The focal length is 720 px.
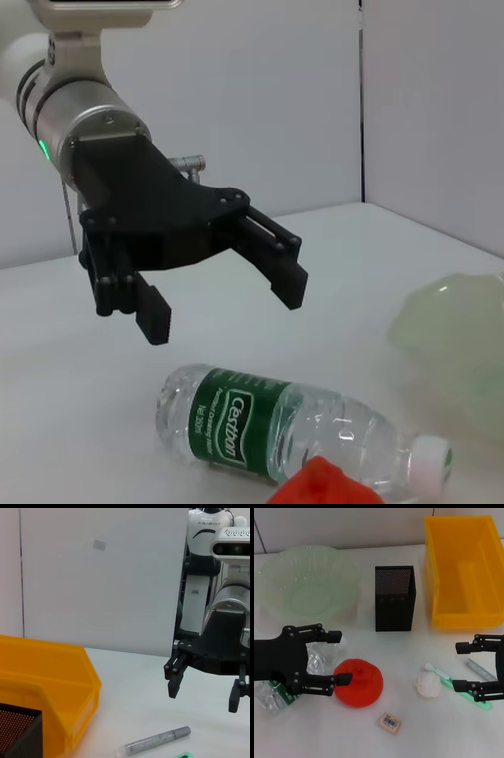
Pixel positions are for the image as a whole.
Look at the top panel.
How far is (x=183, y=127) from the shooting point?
2.938 ft

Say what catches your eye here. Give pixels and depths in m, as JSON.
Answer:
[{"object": "green label", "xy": [239, 422], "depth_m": 0.426}]

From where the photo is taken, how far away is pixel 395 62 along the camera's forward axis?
880mm

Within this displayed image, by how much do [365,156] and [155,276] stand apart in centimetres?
36.2

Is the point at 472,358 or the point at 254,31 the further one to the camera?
the point at 254,31

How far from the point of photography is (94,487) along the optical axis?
452mm

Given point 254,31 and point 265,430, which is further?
point 254,31

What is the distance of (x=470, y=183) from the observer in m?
0.794

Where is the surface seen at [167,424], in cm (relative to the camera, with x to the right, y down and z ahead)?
(-5.3, 10.9, 45.1)

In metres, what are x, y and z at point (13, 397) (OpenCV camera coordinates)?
(-0.189, 0.116, 0.564)

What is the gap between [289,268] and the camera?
1.096 ft

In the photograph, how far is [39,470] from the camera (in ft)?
1.552

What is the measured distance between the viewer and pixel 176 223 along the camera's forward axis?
0.323 metres

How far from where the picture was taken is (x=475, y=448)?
47.0cm

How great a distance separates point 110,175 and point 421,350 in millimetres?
279

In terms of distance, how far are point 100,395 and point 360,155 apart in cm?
56.2

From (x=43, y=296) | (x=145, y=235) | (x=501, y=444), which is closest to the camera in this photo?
(x=145, y=235)

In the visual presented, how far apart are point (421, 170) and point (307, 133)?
162mm
